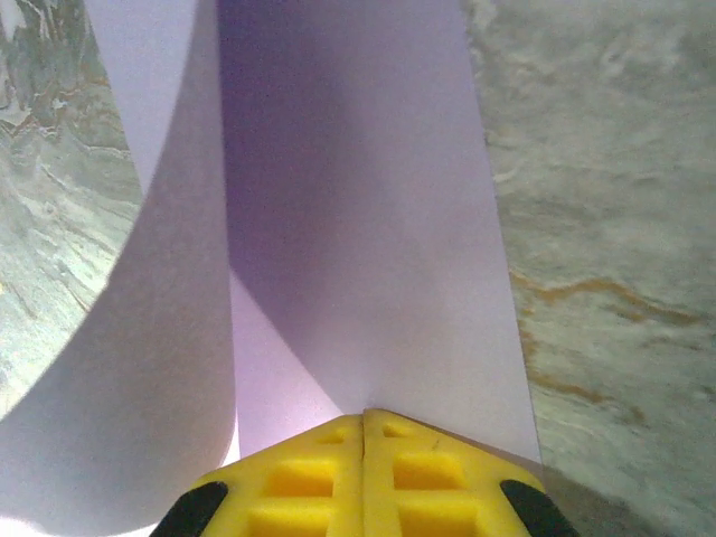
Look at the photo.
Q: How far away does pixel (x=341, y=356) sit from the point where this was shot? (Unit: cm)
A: approx. 9.2 cm
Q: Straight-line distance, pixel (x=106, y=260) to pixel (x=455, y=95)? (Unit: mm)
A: approx. 145 mm
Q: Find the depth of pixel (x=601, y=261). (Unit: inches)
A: approx. 2.2 in
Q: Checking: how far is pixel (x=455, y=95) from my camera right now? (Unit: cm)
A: approx. 6.2 cm
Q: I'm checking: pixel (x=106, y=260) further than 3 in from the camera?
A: yes
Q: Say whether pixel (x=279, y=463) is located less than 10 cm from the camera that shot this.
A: yes
